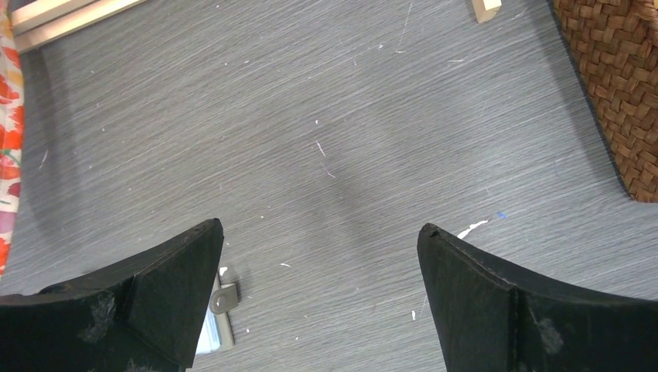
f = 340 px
(1) Align with the wicker basket at (608, 26): left or right? Answer in JSON.
Solution: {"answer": "right"}
(2) The wicker basket at (608, 26): still ahead of the fingertips after they advance 2.8 inches in the direction they face? Answer in JSON.
Solution: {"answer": true}
